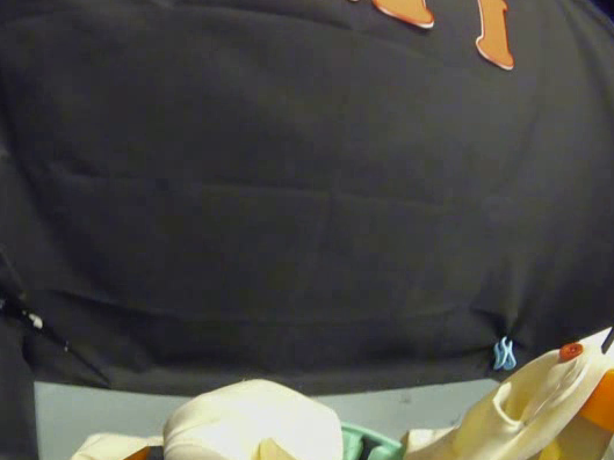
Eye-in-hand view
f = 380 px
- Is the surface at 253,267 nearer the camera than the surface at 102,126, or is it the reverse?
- The surface at 102,126
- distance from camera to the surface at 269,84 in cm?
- 63.4 centimeters
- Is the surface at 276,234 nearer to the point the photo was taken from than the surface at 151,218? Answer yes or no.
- No
